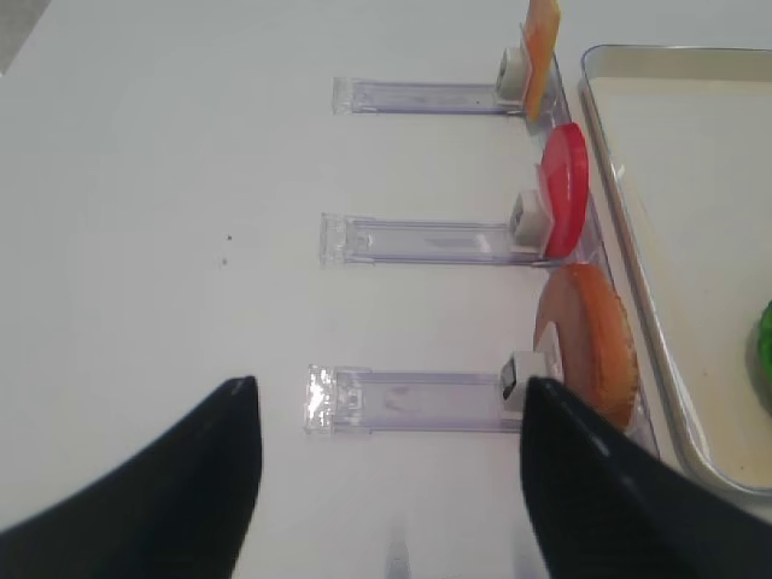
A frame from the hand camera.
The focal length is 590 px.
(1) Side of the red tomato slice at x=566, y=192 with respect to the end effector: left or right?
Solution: right
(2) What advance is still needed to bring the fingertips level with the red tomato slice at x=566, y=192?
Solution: ~0.199 m
